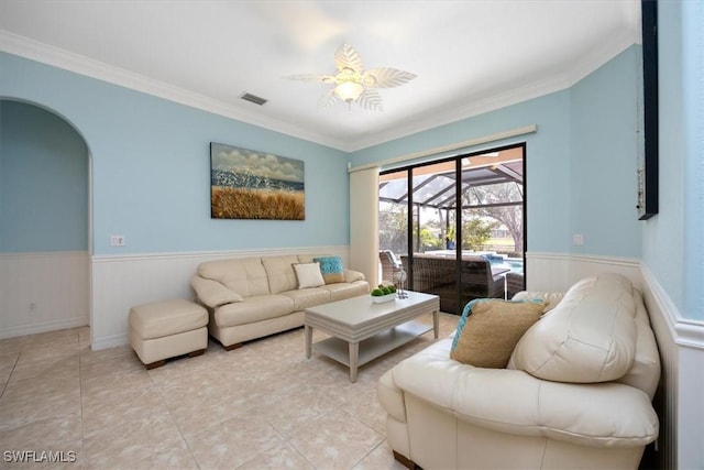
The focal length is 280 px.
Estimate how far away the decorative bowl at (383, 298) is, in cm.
277.6
